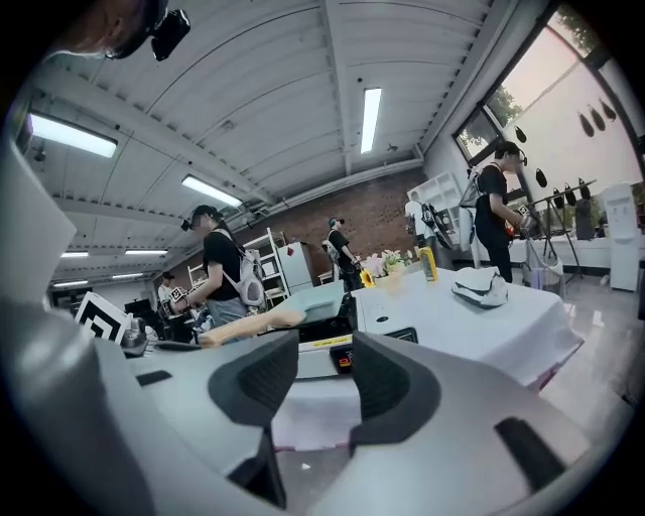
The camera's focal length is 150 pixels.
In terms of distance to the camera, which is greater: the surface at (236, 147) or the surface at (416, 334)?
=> the surface at (236, 147)
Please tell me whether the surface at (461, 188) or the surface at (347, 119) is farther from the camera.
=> the surface at (461, 188)
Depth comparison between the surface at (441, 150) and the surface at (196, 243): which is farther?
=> the surface at (196, 243)
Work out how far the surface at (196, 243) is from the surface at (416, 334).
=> 17.6ft
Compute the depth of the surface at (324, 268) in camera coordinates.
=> 12.0ft
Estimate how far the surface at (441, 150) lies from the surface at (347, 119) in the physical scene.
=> 7.4ft
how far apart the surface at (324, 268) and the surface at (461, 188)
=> 11.3ft
